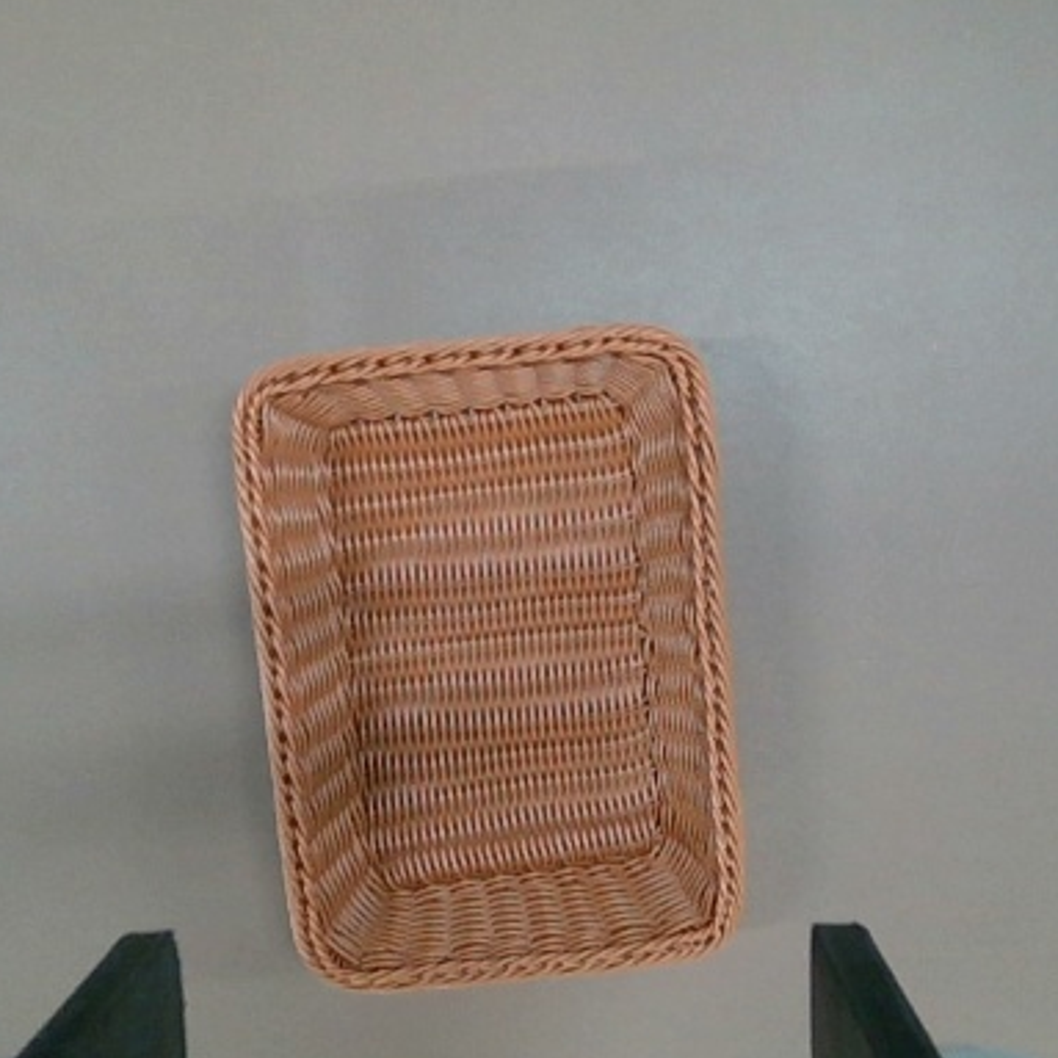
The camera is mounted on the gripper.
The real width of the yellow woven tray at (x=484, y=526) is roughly 24 cm.
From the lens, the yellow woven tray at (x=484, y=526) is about 60 cm away.
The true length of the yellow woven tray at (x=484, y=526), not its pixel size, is 34 cm.
